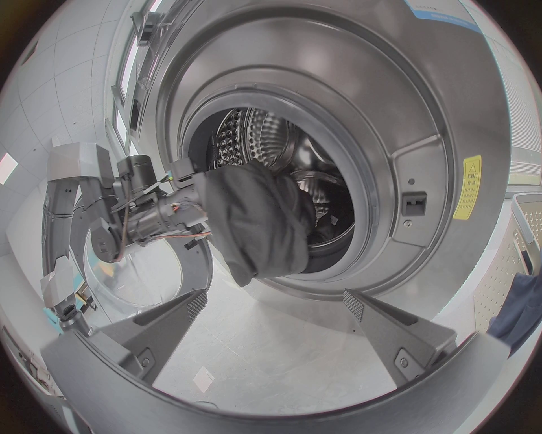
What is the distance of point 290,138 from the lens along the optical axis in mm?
381

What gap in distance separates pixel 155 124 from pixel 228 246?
0.800 feet

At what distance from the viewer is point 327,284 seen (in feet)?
0.812

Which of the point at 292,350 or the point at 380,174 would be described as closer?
the point at 380,174

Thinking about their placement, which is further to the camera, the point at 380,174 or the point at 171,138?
the point at 171,138

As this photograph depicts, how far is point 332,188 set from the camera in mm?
426

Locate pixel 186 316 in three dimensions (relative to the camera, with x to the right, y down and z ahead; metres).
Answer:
(-0.051, 0.061, 0.071)

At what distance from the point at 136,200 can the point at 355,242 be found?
28.6 centimetres

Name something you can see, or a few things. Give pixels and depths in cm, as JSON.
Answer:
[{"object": "drum", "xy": [333, 220], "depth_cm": 39.5}]

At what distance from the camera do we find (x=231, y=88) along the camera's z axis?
4.12 inches

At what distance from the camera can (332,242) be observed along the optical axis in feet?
0.873

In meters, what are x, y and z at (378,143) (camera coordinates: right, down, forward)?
(0.077, -0.053, 0.084)

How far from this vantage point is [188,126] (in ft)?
0.515

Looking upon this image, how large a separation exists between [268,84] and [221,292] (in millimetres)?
871

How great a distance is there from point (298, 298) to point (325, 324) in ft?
0.623

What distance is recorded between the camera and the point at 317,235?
35.8 cm

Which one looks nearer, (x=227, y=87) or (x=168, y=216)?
(x=227, y=87)

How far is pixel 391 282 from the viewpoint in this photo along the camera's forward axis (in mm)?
154
